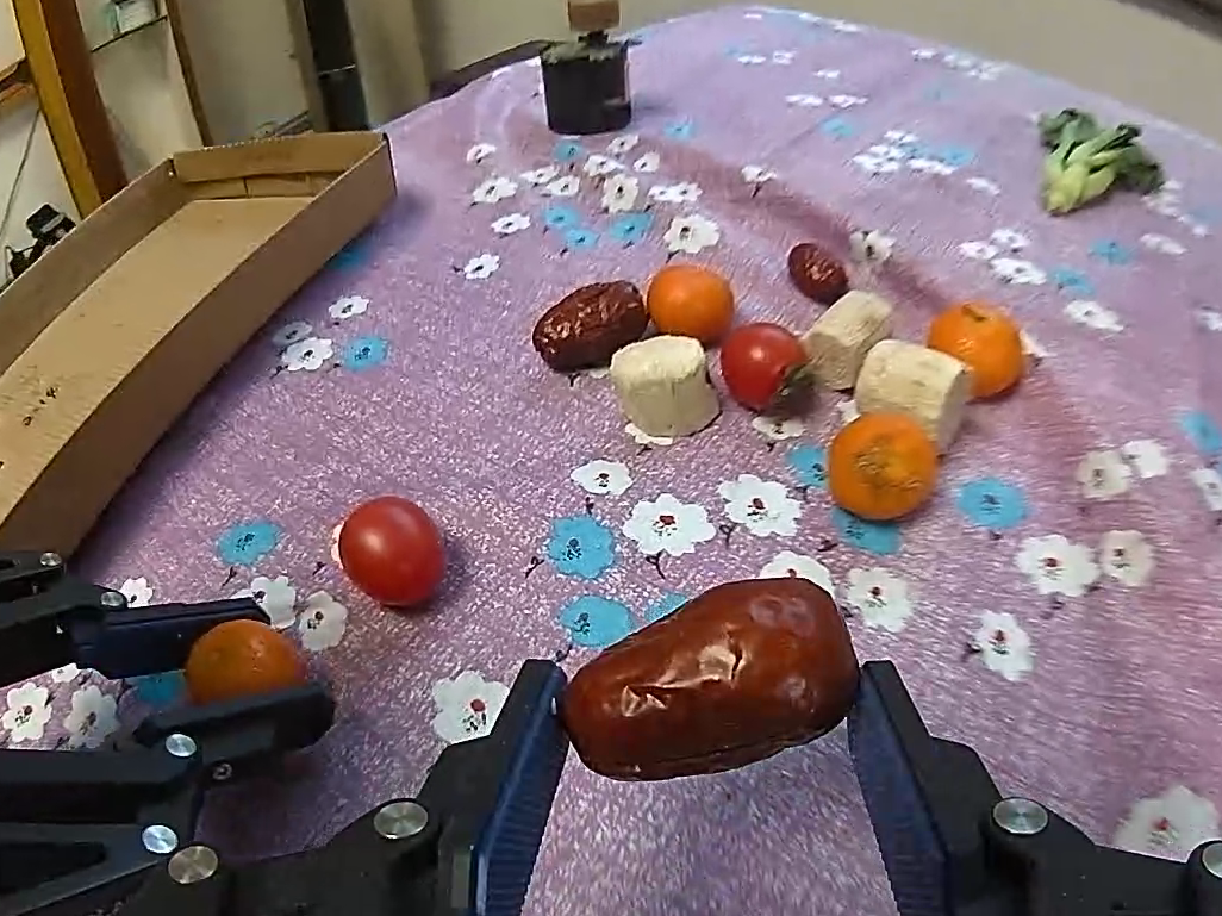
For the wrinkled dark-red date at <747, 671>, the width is 2.6 centimetres.
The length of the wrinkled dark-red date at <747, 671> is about 4.5 centimetres.
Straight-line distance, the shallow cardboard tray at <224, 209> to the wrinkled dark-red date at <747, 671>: 45.6 centimetres.
